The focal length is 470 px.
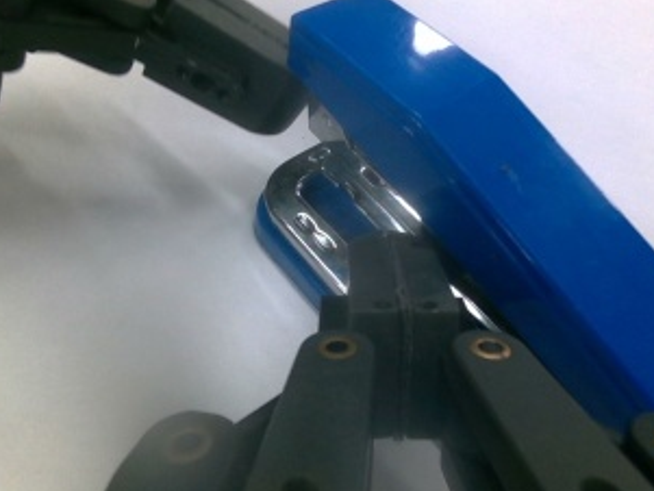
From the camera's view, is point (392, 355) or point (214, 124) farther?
point (214, 124)

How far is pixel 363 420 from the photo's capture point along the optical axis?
5.2 centimetres

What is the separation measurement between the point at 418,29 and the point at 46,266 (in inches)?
4.55

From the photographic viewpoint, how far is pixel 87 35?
0.094 m

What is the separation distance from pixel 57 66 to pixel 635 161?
0.719ft

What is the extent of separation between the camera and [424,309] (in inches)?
2.75

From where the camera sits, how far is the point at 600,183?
14.7 cm

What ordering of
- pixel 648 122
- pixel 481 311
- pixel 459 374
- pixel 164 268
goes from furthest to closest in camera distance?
pixel 648 122 → pixel 164 268 → pixel 481 311 → pixel 459 374

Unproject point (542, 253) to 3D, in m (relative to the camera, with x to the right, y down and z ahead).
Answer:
(0.036, 0.001, 0.076)

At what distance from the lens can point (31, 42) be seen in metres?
0.089

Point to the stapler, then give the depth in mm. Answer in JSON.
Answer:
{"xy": [518, 200], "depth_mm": 79}

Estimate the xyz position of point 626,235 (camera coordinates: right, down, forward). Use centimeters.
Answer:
(5.2, -0.2, 7.9)

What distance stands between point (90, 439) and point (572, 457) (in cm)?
10.0

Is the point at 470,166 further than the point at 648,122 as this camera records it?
No

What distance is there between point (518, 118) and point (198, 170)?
0.103 meters

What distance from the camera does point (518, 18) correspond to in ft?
0.683

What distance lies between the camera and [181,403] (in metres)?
0.110

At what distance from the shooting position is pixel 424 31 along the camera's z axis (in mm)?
95
